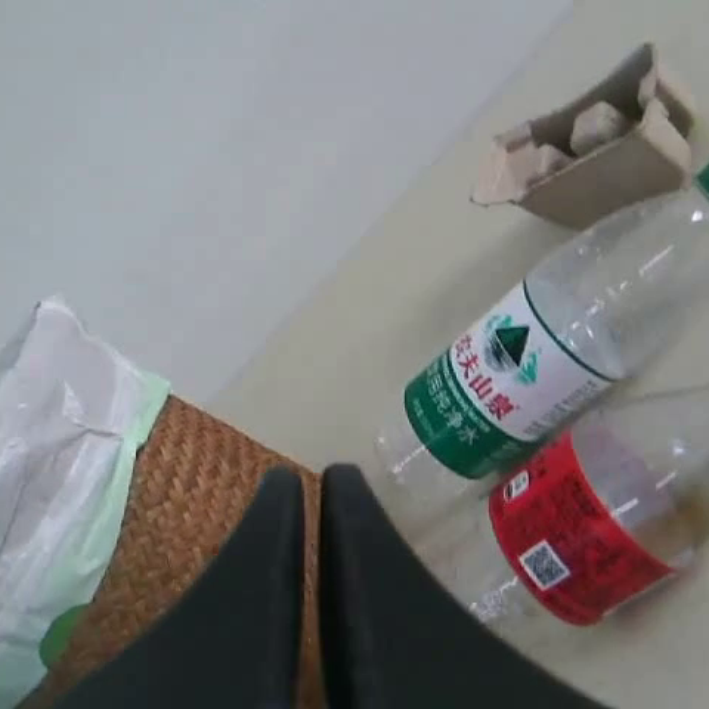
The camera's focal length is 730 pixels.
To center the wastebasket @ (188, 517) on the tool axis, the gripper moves 6 cm to the left and 17 cm down.
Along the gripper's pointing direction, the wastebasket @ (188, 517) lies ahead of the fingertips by 24 cm.
